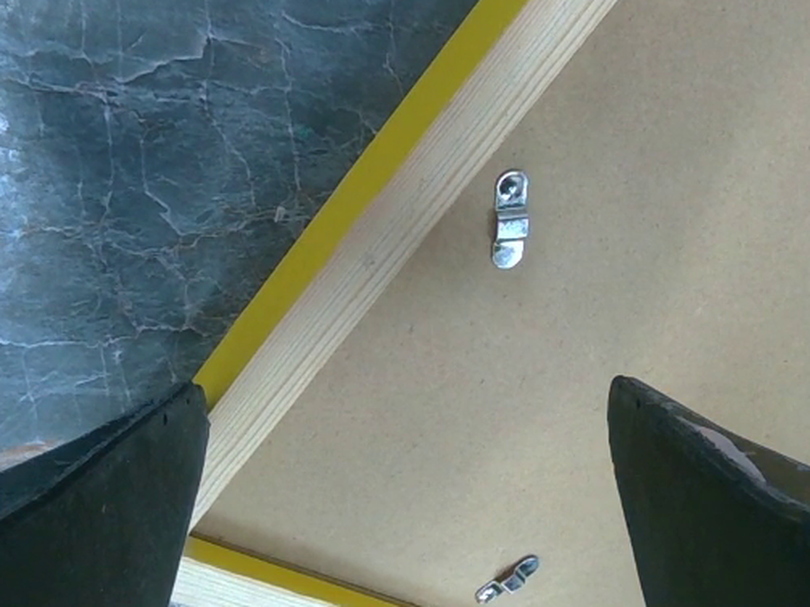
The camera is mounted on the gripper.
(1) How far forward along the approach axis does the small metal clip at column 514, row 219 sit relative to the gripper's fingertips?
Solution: around 41 millimetres
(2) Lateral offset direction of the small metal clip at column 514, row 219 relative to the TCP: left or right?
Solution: right
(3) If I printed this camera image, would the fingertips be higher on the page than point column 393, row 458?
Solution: yes
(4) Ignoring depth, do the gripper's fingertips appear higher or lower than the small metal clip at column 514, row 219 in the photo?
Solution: lower
